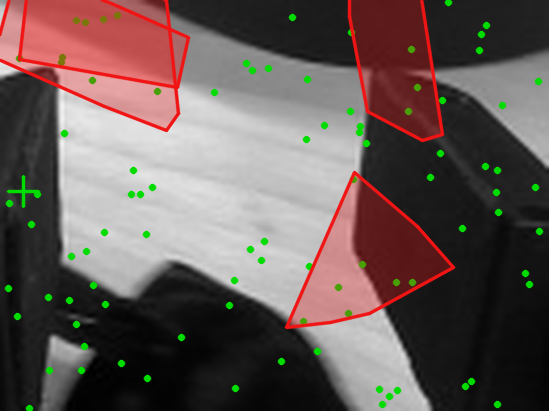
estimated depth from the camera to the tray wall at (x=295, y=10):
6.4 inches
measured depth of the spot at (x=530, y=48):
6.8 inches
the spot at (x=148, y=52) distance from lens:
6.8 inches
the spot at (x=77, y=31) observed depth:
6.9 inches
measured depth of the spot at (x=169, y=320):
5.3 inches
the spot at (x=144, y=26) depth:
7.0 inches
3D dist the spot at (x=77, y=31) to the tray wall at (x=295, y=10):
1.8 inches
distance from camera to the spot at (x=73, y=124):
6.5 inches
